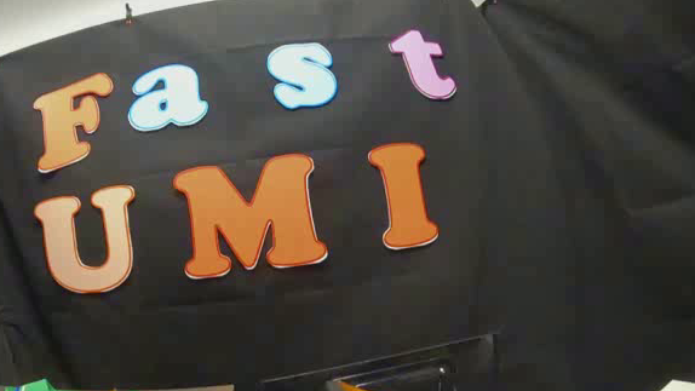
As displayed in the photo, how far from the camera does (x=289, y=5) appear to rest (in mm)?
1270

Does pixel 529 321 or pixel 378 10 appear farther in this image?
pixel 378 10

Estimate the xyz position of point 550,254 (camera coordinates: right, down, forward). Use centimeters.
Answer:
(68.0, 19.0, 116.4)

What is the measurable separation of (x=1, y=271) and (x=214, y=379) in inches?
32.16

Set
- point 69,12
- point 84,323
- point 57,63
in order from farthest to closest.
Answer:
point 69,12 > point 57,63 > point 84,323

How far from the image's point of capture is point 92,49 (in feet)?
3.650

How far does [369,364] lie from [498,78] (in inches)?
47.88

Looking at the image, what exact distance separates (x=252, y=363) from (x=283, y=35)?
1.182 meters

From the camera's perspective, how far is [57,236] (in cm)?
95.4

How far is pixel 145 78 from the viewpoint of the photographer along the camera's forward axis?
1.113 meters

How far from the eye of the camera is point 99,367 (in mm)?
909

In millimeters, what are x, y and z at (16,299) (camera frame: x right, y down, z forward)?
(-1031, 371, 892)

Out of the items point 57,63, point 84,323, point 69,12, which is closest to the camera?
point 84,323

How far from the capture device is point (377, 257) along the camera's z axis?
43.39 inches

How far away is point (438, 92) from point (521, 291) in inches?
29.71

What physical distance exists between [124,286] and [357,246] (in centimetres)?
68.4

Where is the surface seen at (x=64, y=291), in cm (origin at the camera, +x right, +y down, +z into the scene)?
(-83.1, 32.4, 93.1)

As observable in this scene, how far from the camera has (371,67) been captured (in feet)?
4.074

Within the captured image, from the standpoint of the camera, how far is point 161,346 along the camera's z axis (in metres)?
0.954

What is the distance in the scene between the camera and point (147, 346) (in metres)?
0.947

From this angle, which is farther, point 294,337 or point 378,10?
point 378,10

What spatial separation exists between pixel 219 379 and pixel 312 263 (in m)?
0.467

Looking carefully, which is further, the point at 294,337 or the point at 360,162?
the point at 360,162
